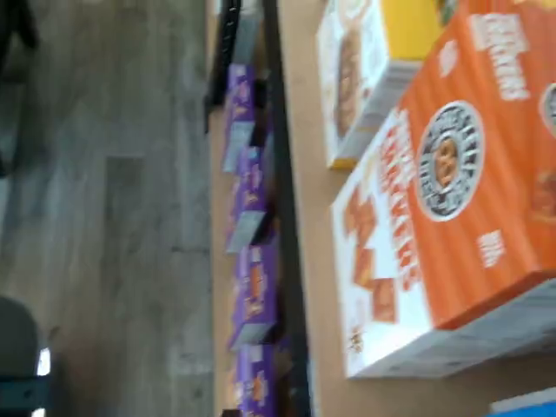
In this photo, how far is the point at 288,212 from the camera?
1.537 ft

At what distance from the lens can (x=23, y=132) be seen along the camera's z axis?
1214 mm

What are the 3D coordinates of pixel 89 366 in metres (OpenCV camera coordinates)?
(-0.377, 0.284, 1.012)

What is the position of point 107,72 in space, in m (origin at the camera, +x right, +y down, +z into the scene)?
(-0.455, -0.371, 1.347)

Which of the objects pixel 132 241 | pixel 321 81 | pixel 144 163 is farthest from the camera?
pixel 144 163

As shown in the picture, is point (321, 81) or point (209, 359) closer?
point (321, 81)

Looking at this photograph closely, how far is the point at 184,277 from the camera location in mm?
1137

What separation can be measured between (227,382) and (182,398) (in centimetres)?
12.3

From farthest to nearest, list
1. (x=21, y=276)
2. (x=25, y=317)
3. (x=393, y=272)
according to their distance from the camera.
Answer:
1. (x=21, y=276)
2. (x=25, y=317)
3. (x=393, y=272)

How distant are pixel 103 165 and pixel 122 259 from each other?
0.241 metres

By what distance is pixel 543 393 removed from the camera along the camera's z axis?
0.330 metres

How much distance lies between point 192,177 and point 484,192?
3.543 ft

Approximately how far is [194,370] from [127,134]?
58.9cm

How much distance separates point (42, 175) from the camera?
117.3 cm

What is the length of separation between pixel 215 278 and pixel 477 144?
904 millimetres

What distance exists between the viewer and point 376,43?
1.180ft

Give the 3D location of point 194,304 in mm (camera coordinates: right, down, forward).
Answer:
(-194, 184, 1114)

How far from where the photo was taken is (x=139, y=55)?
1.398 meters

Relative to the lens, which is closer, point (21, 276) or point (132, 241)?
point (21, 276)

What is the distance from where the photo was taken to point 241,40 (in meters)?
1.136

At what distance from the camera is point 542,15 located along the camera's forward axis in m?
0.254

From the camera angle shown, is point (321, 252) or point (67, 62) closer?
point (321, 252)

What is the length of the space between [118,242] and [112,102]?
38.4 cm
